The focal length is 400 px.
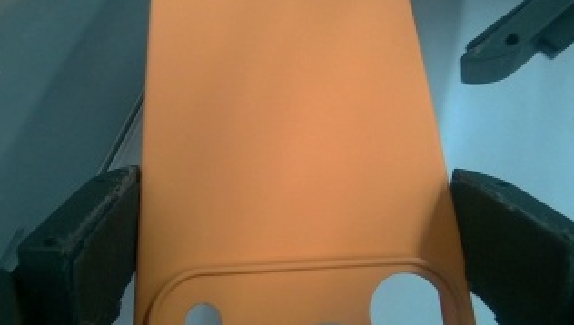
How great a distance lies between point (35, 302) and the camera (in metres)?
0.06

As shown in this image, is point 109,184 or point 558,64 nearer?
point 109,184

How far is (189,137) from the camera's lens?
0.09 meters

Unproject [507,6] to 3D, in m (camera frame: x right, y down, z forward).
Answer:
(0.115, -0.082, 0.214)

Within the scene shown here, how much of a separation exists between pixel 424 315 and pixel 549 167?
0.09m

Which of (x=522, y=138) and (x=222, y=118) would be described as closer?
(x=222, y=118)

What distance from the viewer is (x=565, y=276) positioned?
0.06 m

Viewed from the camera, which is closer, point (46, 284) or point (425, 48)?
point (46, 284)

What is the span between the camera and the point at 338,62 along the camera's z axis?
0.10 metres

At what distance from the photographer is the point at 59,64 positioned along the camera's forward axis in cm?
17.3

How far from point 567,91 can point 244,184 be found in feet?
0.61

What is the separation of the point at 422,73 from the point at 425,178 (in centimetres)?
2.7

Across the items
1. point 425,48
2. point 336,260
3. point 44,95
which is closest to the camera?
point 336,260

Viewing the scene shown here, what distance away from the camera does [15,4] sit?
0.598 ft

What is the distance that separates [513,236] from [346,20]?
0.06 metres

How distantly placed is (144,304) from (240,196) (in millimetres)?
28

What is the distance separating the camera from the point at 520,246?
72mm

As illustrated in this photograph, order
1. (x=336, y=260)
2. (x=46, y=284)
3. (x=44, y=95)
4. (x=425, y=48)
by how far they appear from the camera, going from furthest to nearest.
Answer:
(x=425, y=48) → (x=44, y=95) → (x=336, y=260) → (x=46, y=284)

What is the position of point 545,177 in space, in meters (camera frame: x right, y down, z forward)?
(0.112, 0.006, 0.179)

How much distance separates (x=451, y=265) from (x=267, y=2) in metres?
0.08

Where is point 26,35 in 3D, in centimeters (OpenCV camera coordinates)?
(-12.3, -6.0, 17.7)

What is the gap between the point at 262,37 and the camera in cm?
9.9

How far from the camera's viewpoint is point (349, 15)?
103 mm
